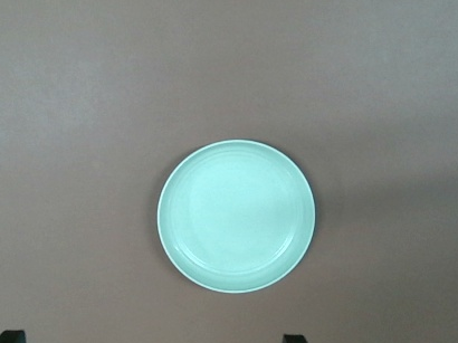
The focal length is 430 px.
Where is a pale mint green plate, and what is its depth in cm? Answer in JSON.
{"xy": [237, 205], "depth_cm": 56.8}
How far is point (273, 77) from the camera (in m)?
0.542
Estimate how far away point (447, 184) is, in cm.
56.0
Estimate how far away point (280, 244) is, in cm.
57.2
